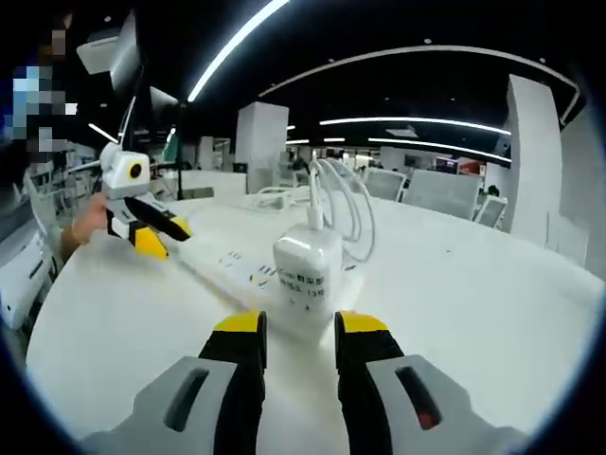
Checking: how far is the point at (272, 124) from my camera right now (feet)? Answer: 15 ft
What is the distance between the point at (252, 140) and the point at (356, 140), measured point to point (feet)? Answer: 9 ft
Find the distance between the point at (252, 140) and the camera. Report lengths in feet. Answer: 14 ft
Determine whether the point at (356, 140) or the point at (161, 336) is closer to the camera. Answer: the point at (161, 336)
